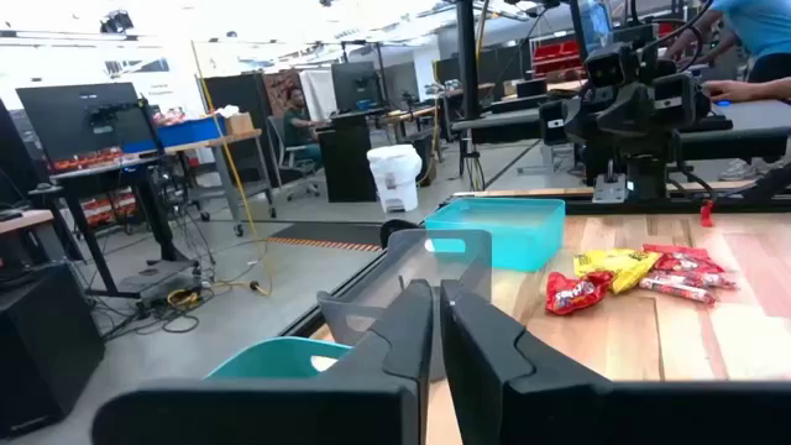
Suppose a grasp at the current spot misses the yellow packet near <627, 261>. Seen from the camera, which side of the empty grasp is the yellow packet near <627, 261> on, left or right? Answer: right
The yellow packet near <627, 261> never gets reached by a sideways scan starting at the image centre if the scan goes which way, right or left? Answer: left
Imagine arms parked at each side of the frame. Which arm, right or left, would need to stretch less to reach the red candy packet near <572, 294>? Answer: right
